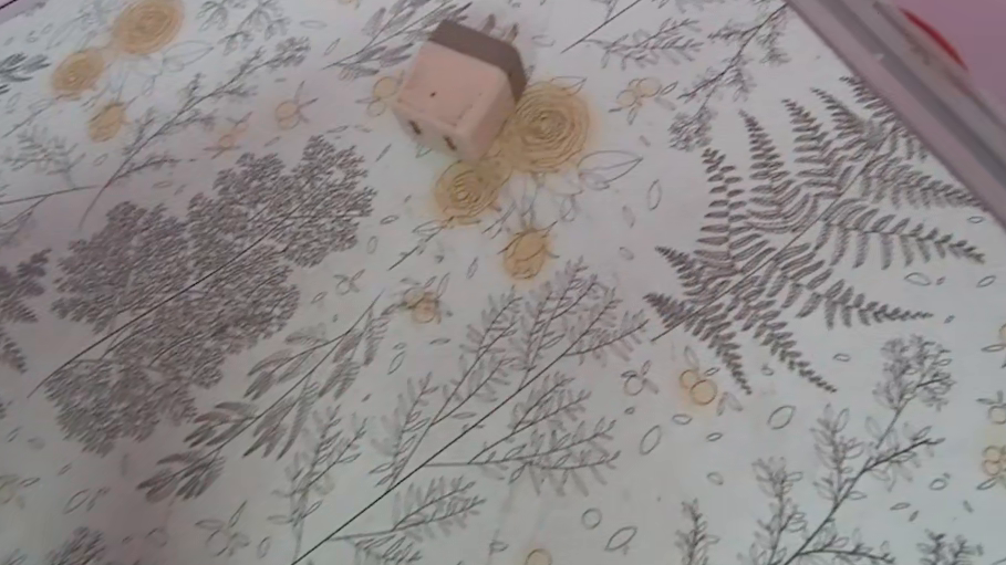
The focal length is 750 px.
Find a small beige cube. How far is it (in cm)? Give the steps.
Pixel: (458, 86)
Endpoints: (432, 137), (490, 35)
Size in pixels = √((490 - 432)² + (137 - 35)²) = 117 px
True size ≈ 4.7 cm
Distance from the camera = focal length · true size / size in pixels = 750 · 4.7 / 117 = 30.1 cm
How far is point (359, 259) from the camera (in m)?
0.31
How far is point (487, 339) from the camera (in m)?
0.28
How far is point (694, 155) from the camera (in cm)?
30.3
